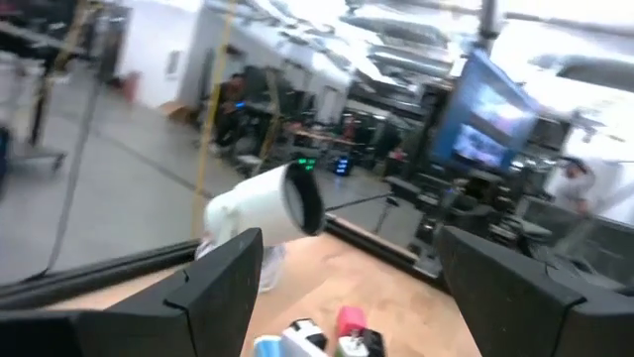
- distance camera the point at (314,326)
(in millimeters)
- Around 384 millimeters.
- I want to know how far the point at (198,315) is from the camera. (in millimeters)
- Around 63 millimeters.
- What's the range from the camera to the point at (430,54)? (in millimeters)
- Around 4848 millimeters.
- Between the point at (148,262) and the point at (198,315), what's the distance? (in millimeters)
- Around 420 millimeters.
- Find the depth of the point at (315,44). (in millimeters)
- Around 5346 millimeters.
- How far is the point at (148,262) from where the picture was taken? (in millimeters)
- Around 422 millimeters.
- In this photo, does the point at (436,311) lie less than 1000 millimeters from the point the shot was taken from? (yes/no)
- Yes.
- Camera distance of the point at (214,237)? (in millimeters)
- Around 459 millimeters.
